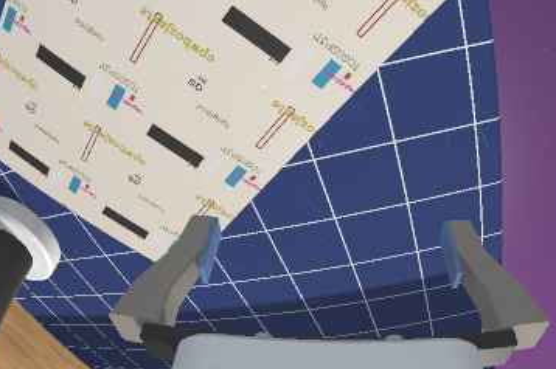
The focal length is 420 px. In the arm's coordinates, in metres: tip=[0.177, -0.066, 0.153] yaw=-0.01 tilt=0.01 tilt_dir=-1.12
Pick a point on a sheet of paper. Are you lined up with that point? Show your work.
Sheet of paper: pixel (188, 14)
Where the gripper would land: (331, 107)
Error right in the image ≈ -0.078 m
Error up in the image ≈ 0.055 m
Image right, in the arm's axes = (cos(yaw), sin(yaw)) = (cos(-0.01), sin(-0.01)) = (1.000, -0.010)
Image up, in the arm's axes = (-sin(yaw), cos(yaw)) = (0.010, 1.000)
Move = error right * image right + error up * image up = -0.078 * (1.000, -0.010) + 0.055 * (0.010, 1.000) = (-0.077, 0.056) m
New position = tip + move = (0.177, -0.066) + (-0.077, 0.056) = (0.100, -0.010) m
Length of the move = sqrt((-0.077)^2 + 0.056^2) = 0.095 m
Lined up (within 0.02 m)? 0.095 >= 0.02, so no
